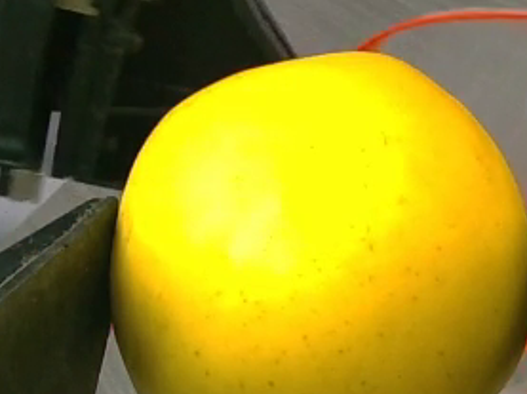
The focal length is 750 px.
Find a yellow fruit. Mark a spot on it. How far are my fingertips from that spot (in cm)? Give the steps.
Where the fingertips would meet: at (321, 220), depth ≈ 14.9 cm
Yellow fruit: at (324, 250), depth ≈ 11.2 cm
Forward = object depth - fingertip depth = 11.2 - 14.9 = -3.7 cm
Right of the fingertips ≈ 0.1 cm
Down from the fingertips ≈ 0.0 cm
Total distance = √(forward² + right² + down²) = √((-3.7)² + 0.1² + 0.0²) = 3.7 cm
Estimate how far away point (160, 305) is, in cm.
11.7
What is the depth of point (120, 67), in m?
0.179
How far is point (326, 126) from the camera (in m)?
0.123
